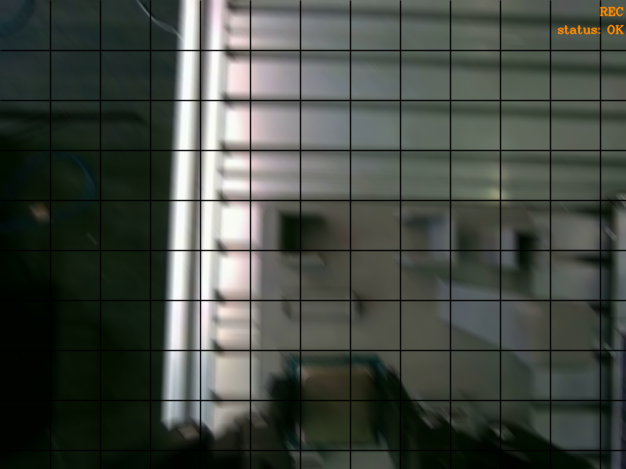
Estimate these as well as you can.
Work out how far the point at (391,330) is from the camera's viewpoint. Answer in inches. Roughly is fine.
12 in
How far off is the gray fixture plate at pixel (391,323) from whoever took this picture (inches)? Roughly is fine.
12 in
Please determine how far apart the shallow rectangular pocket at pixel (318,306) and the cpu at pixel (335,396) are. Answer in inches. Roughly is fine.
6 in
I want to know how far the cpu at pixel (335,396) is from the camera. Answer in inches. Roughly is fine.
6 in
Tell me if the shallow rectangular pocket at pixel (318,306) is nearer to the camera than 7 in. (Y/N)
N
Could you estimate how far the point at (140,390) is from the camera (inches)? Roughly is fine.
45 in
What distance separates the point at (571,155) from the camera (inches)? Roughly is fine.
13 in
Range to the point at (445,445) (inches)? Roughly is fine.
4 in
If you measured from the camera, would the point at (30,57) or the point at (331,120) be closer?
the point at (331,120)
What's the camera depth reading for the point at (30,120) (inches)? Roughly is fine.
44 in
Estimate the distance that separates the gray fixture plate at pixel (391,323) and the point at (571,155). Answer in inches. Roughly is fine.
8 in
